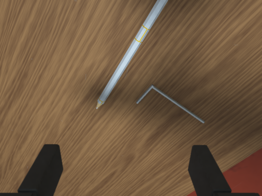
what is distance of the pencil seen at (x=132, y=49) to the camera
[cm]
Approximately 17.1 centimetres
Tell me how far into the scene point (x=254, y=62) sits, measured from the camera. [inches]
Approximately 6.9 inches
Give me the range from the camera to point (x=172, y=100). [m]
Approximately 0.199 metres
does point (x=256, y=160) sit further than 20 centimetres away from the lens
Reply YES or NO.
YES
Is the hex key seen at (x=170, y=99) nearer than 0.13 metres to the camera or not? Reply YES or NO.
NO
